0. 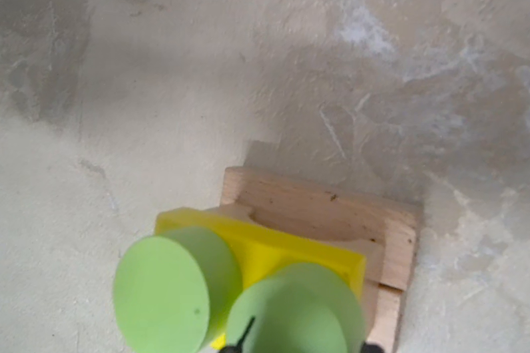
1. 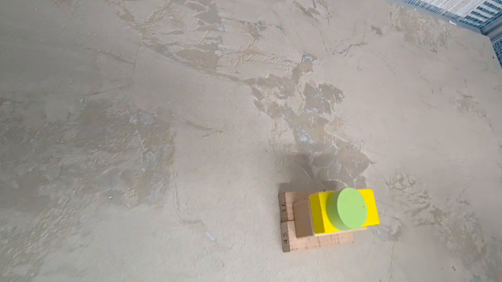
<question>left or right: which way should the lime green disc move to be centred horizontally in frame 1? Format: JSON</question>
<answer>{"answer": "left"}</answer>
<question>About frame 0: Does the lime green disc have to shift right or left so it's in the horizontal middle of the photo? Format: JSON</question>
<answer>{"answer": "right"}</answer>
